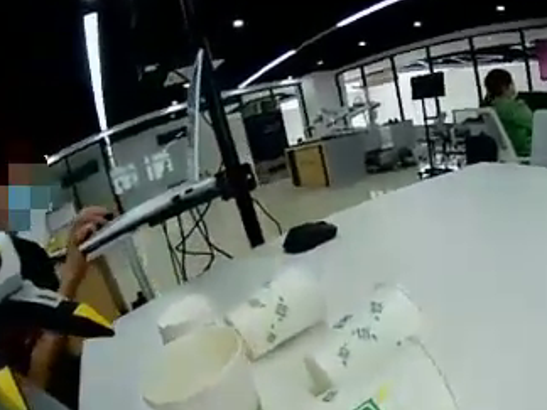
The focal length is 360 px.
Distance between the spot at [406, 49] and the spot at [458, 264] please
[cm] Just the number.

598

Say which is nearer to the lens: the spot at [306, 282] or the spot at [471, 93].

spot at [306, 282]

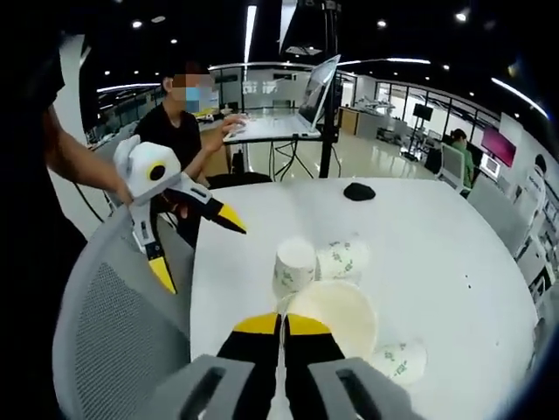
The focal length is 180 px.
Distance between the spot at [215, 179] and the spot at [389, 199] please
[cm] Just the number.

75

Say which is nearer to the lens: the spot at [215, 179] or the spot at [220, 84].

spot at [215, 179]

